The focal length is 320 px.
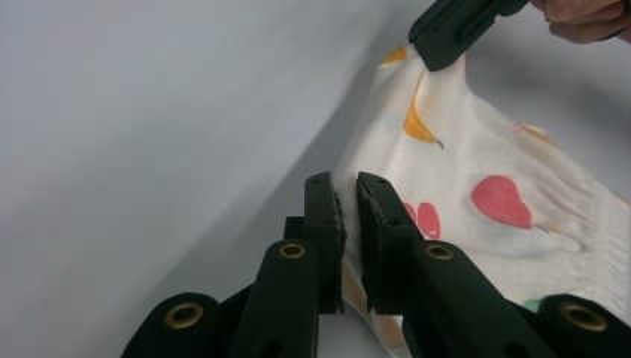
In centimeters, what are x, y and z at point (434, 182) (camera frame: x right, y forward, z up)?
(5.7, 15.4, -0.2)

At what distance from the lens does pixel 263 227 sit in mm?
139

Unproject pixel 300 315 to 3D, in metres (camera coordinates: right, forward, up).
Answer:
(-0.002, 0.054, -0.023)

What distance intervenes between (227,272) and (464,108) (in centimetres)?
15.6

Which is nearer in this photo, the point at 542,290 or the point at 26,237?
the point at 26,237

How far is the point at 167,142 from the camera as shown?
0.145 m

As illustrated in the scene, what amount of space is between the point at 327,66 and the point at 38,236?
0.538 feet

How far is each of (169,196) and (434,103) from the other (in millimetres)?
142

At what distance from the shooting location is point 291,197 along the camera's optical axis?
0.150m

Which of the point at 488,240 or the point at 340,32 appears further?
the point at 340,32

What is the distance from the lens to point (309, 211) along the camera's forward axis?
0.284ft

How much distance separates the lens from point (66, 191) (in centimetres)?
12.5

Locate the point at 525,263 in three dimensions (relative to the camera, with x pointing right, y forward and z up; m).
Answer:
(0.094, 0.144, -0.038)

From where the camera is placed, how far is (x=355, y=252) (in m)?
0.092

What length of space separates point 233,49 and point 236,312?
0.162 meters

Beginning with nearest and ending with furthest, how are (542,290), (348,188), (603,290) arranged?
(348,188), (542,290), (603,290)

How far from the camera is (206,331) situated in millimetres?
54

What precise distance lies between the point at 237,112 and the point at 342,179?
8.0 centimetres

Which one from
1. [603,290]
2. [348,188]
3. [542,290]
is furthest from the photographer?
[603,290]

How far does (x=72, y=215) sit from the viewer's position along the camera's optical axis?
121 mm

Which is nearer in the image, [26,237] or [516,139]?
[26,237]

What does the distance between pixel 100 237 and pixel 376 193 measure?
0.337 ft

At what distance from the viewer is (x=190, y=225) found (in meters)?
0.131
